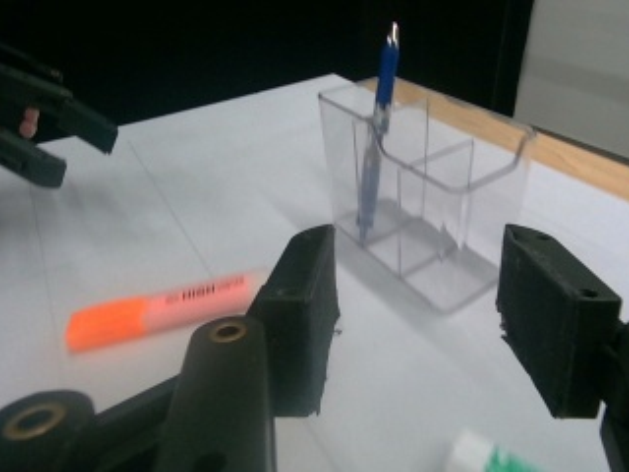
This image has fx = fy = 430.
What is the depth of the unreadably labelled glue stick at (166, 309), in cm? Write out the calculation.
Physical size ≈ 2.0 cm
Opposite edges: (163, 294), (171, 327)
Size in pixels = √((171 − 163)² + (327 − 294)²) = 34 px
Distance from the camera = focal length × physical size / size in pixels = 430 × 2.0 / 34 = 25.3 cm
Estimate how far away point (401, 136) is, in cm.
27.5
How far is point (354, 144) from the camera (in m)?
0.258
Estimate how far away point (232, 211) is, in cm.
35.0
